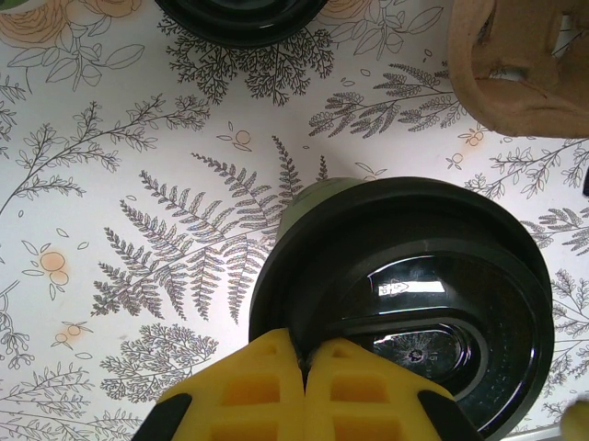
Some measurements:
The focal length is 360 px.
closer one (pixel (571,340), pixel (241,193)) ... pixel (241,193)
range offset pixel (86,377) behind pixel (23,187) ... 0.032 metres
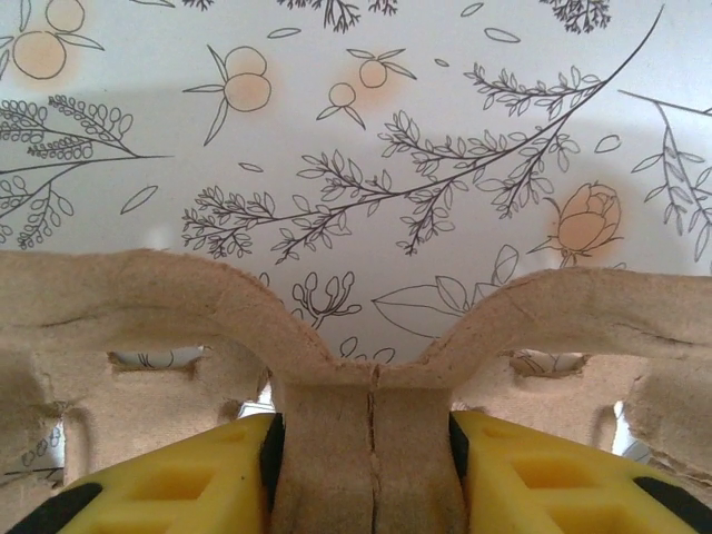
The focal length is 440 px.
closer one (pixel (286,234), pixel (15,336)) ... pixel (15,336)
